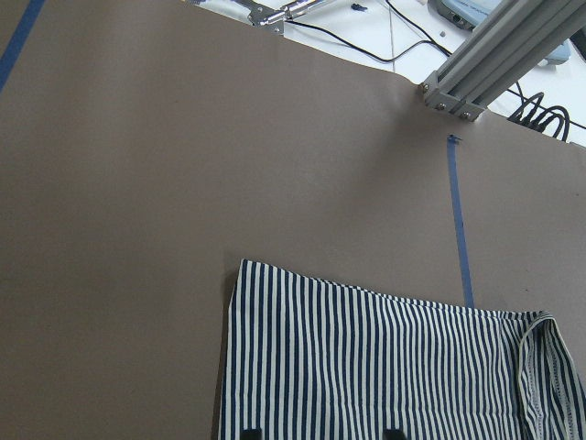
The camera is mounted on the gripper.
* **the spot at <330, 338>-to-spot at <552, 264> depth gap:** 12.1cm
* **line length the spot at <525, 19> to the spot at <552, 264>:** 23.7cm
* **the spot at <242, 165> camera distance:** 34.7cm
* **depth offset the spot at <262, 32> relative to the spot at <103, 125>:** 10.1cm
* **measured depth of the spot at <525, 19>:** 36.2cm
